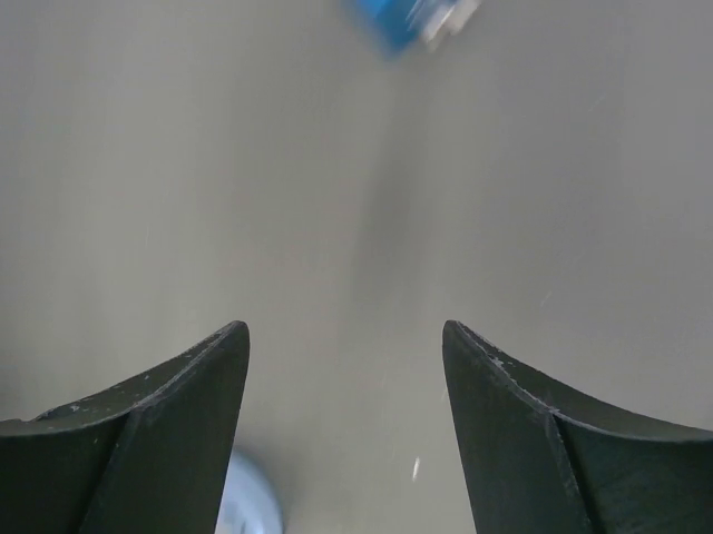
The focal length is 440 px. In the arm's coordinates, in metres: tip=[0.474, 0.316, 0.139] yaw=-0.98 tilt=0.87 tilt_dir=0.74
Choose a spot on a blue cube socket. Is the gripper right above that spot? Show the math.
Blue cube socket: at (402, 21)
Going straight down, the gripper lands at: (382, 300)
Offset right in the picture ≈ 0.012 m
Offset up in the picture ≈ 0.157 m
Picture right, in the arm's axes = (cos(yaw), sin(yaw)) = (cos(-0.98), sin(-0.98)) = (0.557, -0.830)
Picture up, in the arm's axes = (-sin(yaw), cos(yaw)) = (0.830, 0.557)
Move = offset right × picture right + offset up × picture up = 0.012 × (0.557, -0.830) + 0.157 × (0.830, 0.557) = (0.137, 0.077) m
Goal = tip + move = (0.474, 0.316) + (0.137, 0.077) = (0.611, 0.393) m
Length of the move = √(0.137² + 0.077²) = 0.157 m
Lined up (within 0.02 m)? 0.157 ≥ 0.02, so no
